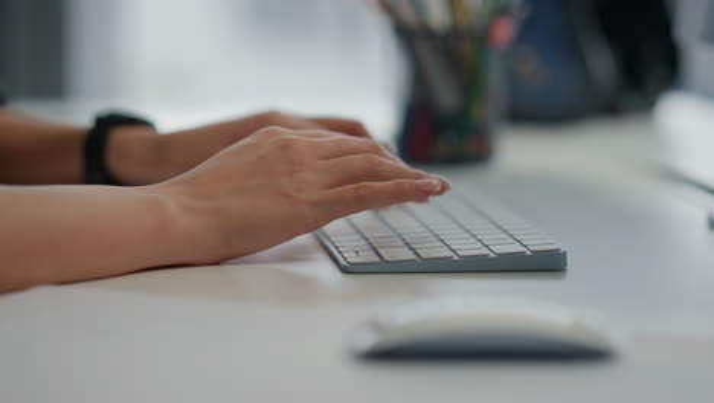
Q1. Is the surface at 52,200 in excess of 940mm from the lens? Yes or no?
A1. no

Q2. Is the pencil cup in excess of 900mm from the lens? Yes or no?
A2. yes

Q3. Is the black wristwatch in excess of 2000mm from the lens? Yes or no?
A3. no

